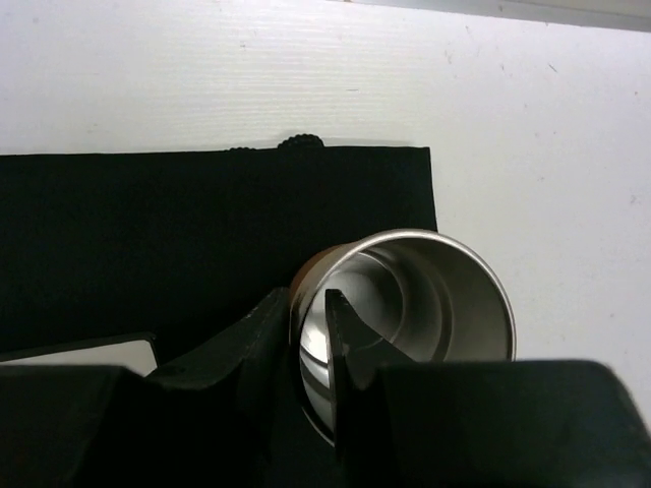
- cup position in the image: 437,295
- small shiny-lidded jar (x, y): not in the image
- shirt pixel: shirt not found
